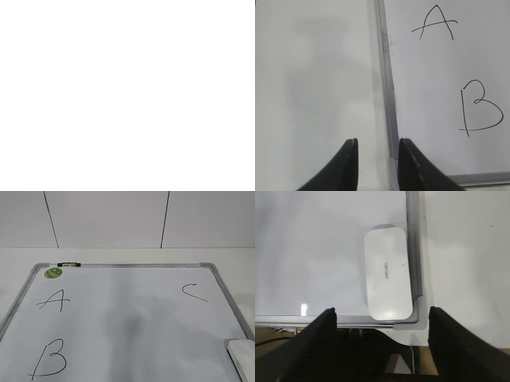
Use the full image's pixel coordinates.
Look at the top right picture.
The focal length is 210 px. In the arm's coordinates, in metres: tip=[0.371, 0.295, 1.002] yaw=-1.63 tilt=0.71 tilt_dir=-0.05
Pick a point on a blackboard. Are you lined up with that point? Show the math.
Blackboard: at (390, 100)
Spot straight below the gripper: (377, 167)
Error right in the image ≈ 0.022 m
Error up in the image ≈ 0.115 m
Image right, in the arm's axes = (cos(yaw), sin(yaw)) = (cos(-1.63), sin(-1.63)) = (-0.059, -0.998)
Image up, in the arm's axes = (-sin(yaw), cos(yaw)) = (0.998, -0.059)
Move = error right × image right + error up × image up = 0.022 × (-0.059, -0.998) + 0.115 × (0.998, -0.059) = (0.113, -0.029) m
Goal = tip + move = (0.371, 0.295) + (0.113, -0.029) = (0.484, 0.266) m
Distance to move = √(0.113² + (-0.029)²) = 0.117 m
Lined up (within 0.02 m)? 0.117 ≥ 0.02, so no
